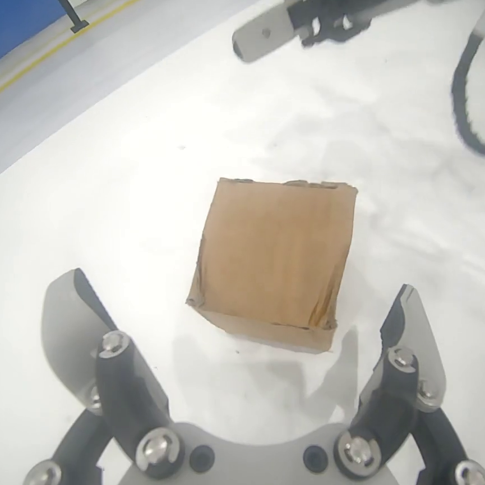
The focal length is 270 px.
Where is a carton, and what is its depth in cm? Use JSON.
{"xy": [275, 257], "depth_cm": 13.2}
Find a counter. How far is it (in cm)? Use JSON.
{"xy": [55, 212], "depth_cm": 29.8}
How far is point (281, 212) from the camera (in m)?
0.141
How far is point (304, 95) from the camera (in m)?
0.298
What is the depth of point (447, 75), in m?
0.275
